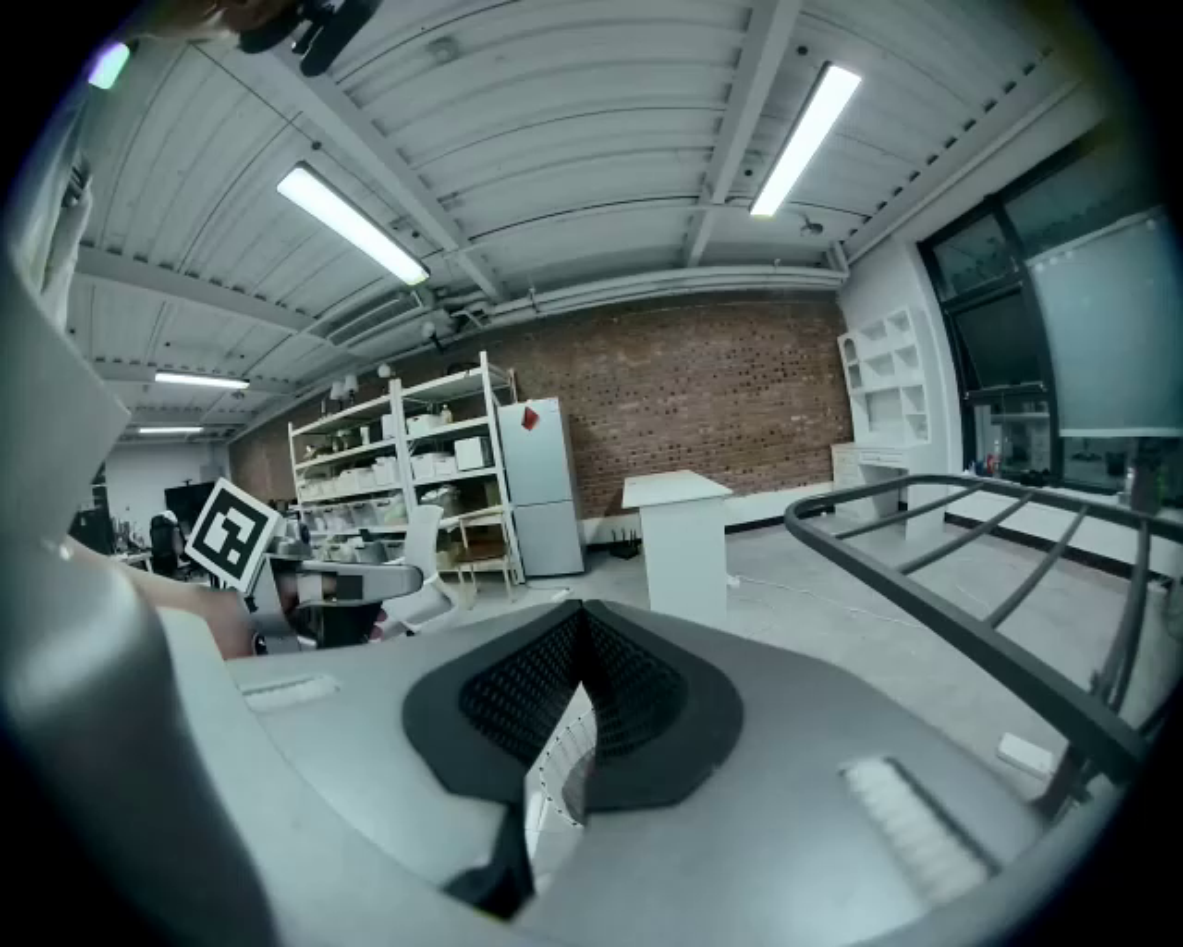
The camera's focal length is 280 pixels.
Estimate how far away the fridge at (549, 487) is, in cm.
231.5
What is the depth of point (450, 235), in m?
1.505
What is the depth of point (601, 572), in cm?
229.2
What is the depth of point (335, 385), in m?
2.362
